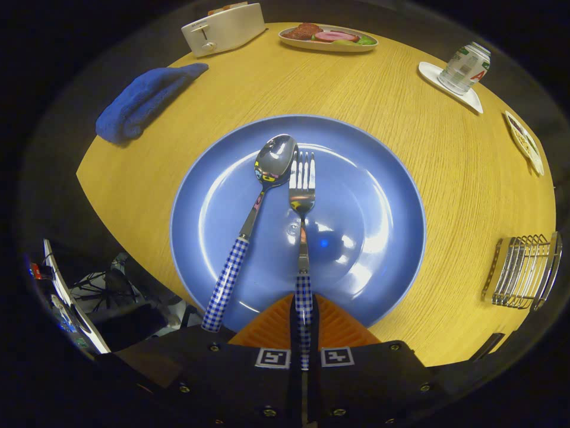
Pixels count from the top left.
Operator: Do you see a spoon anywhere? Reply YES or NO.
Robot: YES
